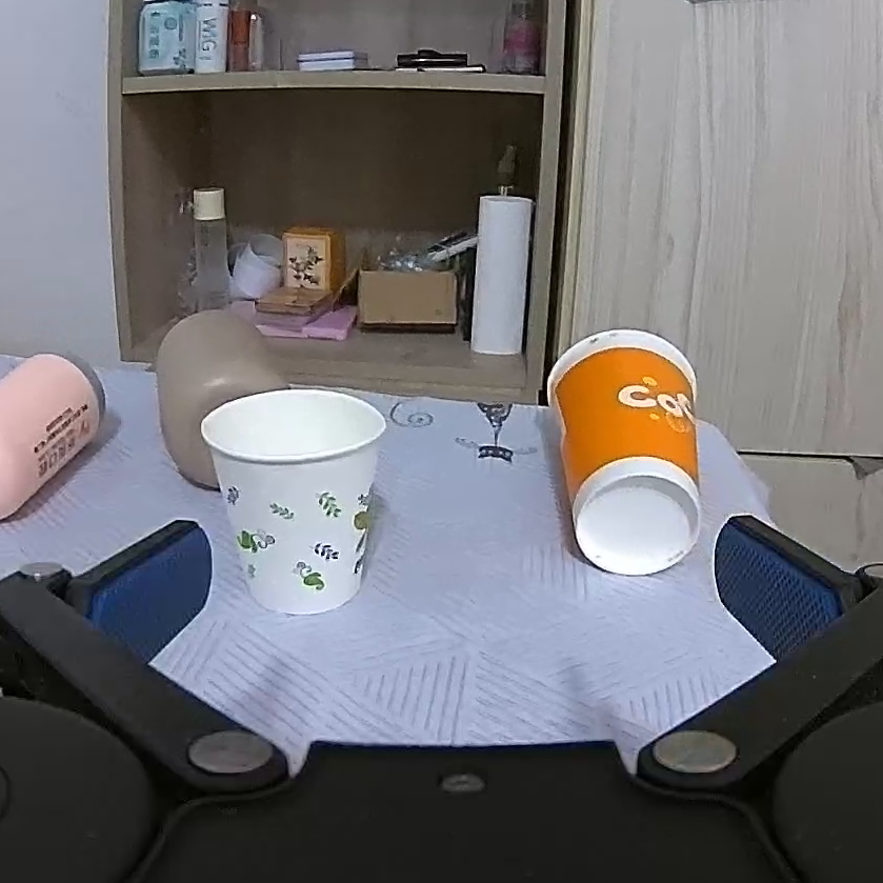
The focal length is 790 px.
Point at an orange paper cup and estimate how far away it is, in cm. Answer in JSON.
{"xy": [631, 446], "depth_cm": 36.7}
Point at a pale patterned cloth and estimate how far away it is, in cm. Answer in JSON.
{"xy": [472, 662], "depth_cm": 30.0}
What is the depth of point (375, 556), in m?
0.37
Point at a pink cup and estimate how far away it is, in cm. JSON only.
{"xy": [16, 436], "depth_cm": 35.8}
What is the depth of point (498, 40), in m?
1.01
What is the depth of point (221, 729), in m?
0.06
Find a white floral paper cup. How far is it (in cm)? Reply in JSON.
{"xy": [300, 499], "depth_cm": 30.0}
